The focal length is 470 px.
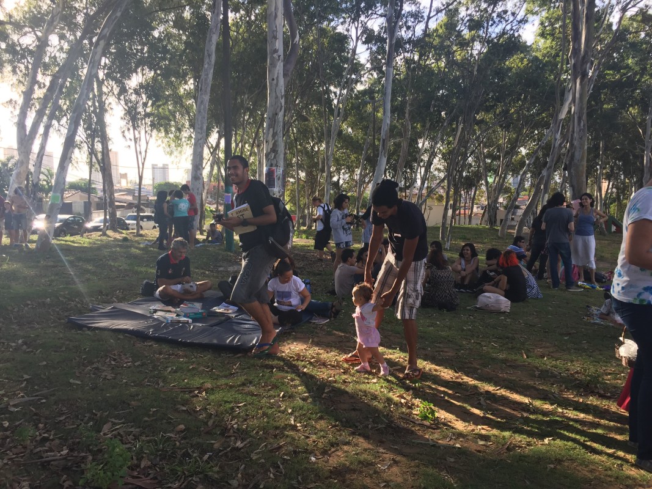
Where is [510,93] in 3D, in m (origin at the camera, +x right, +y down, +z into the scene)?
(8.35, -6.84, 21.09)

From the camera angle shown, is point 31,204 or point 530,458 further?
point 31,204

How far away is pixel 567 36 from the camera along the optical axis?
19719 mm

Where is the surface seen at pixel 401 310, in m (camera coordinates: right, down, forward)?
(0.70, 0.61, 4.31)

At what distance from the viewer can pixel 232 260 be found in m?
11.9

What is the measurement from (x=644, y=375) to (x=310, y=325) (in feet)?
13.8

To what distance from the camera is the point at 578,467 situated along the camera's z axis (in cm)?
298

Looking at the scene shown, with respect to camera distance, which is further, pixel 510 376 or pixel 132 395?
pixel 510 376

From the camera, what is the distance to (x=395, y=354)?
17.5ft

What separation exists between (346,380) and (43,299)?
525 centimetres

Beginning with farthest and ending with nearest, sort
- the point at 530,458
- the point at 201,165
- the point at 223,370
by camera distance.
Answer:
1. the point at 201,165
2. the point at 223,370
3. the point at 530,458

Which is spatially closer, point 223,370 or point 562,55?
point 223,370

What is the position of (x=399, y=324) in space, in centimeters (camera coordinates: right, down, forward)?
(107, 115, 673)

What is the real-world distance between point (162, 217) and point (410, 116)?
1364 cm

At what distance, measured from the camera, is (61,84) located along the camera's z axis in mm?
15328

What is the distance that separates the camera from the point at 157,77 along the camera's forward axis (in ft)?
74.9

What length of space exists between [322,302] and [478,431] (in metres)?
3.74

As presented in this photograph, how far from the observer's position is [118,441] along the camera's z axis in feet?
9.64

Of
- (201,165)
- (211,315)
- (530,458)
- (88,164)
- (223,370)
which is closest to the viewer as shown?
(530,458)

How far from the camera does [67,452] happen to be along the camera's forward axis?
296 centimetres

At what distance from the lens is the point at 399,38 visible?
807 inches

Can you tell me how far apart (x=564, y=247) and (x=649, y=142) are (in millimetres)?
17844

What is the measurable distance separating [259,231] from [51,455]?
2.52 metres
